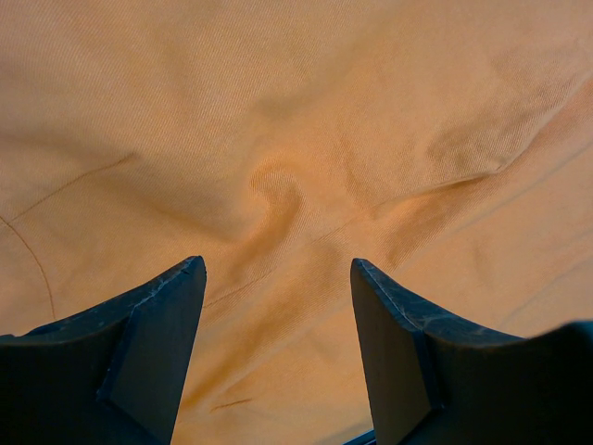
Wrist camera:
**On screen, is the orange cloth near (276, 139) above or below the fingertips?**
above

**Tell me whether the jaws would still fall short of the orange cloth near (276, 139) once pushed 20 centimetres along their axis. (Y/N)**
N

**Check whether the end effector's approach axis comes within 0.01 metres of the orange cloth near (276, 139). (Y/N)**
N

